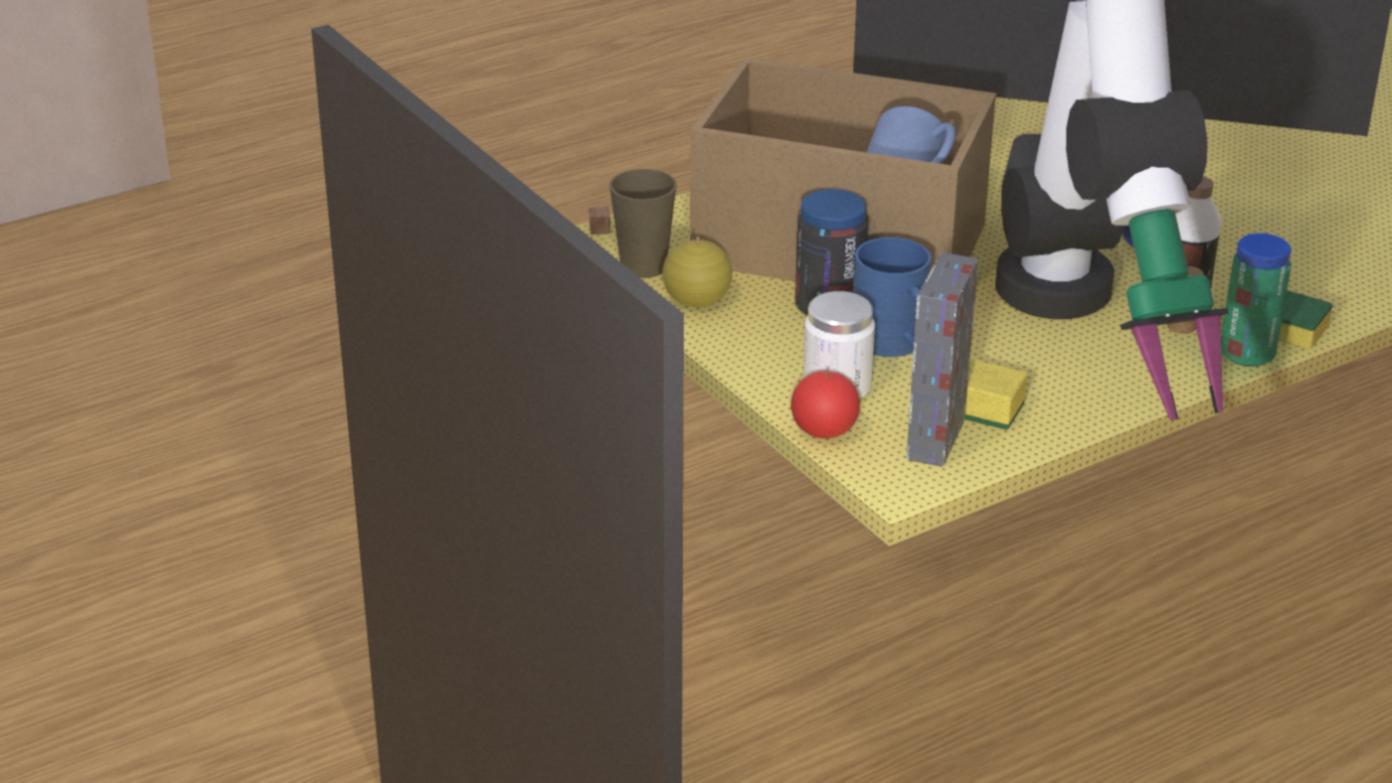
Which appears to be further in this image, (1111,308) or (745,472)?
(745,472)

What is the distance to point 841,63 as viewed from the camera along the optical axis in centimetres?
485.3

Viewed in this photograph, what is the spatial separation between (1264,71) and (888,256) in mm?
547

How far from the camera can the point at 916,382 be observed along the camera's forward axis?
2.23m

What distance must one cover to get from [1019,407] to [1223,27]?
23.51 inches

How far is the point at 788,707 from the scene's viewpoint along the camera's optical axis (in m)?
3.12

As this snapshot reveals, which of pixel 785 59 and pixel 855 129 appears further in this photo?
pixel 785 59

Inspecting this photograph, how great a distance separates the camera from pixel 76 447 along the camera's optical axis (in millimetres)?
3628

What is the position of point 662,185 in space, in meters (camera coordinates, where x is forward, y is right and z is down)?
(2.572, -0.038, -0.232)

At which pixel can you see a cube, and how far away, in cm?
(600, 221), 265.4 cm

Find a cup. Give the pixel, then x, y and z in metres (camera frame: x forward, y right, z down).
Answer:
[643,219], at (2.528, -0.058, -0.191)

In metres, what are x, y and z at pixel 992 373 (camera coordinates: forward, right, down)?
(2.344, 0.304, -0.019)

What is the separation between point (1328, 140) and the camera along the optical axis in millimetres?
2879

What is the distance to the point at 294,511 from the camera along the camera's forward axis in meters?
3.49

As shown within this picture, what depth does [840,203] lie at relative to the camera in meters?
2.46

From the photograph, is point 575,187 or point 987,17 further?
point 575,187

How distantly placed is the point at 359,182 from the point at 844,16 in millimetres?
2821

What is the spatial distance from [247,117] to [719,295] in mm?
2354

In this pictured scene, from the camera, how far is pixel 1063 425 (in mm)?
2334
